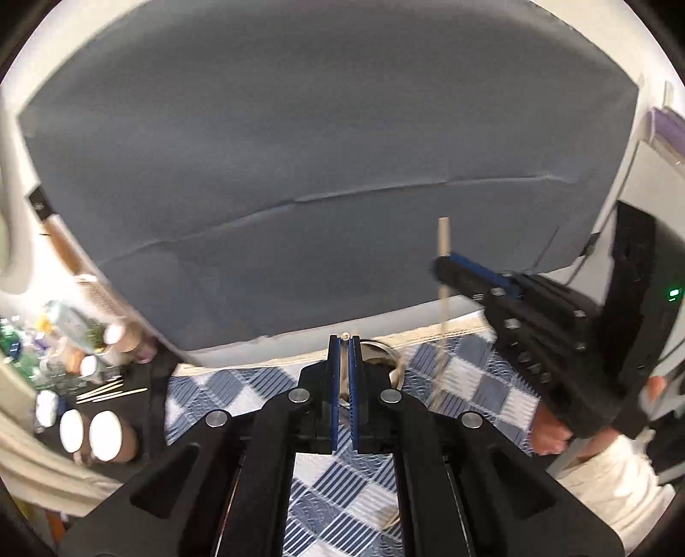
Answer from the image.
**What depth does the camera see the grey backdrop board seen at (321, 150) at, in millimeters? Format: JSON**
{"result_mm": 268}

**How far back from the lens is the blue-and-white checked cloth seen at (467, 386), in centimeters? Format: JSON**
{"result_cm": 44.4}

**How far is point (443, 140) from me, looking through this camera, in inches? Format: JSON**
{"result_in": 10.9}

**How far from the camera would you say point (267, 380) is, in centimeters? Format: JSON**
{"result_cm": 48.3}

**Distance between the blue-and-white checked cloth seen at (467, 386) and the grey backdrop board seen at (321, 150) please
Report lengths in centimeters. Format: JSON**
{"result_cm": 47.4}

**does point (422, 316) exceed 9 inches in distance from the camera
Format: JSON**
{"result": true}

